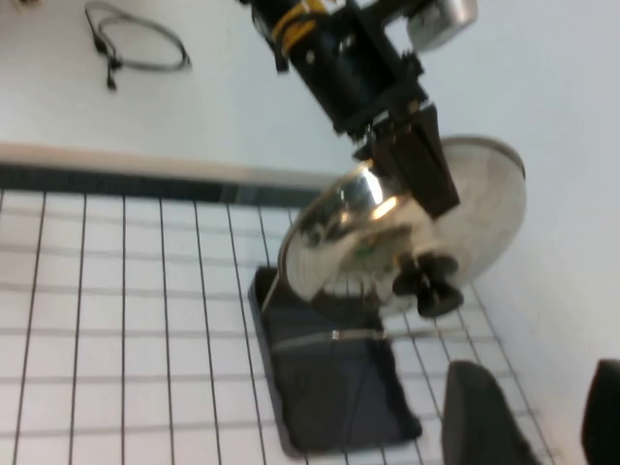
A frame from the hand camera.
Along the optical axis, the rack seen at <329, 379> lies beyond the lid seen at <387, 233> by 215 millimeters.
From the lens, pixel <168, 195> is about 719 millimeters away.
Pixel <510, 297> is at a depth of 729 millimeters.
